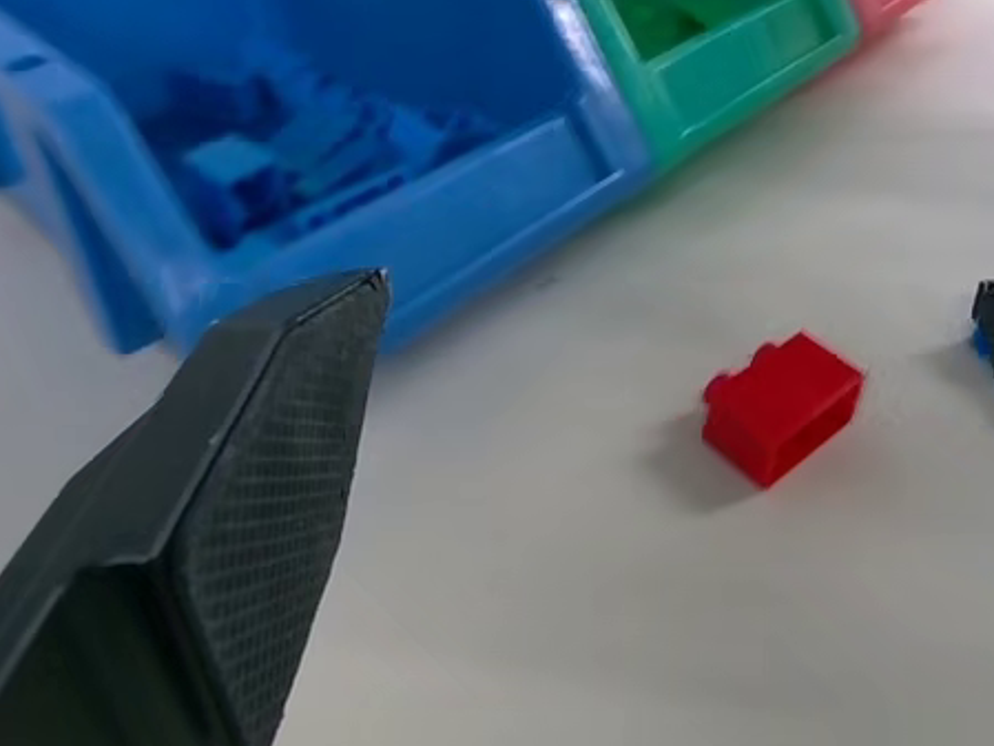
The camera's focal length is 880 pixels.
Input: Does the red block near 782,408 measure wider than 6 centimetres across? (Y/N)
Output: N
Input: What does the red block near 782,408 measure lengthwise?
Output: 3.6 centimetres
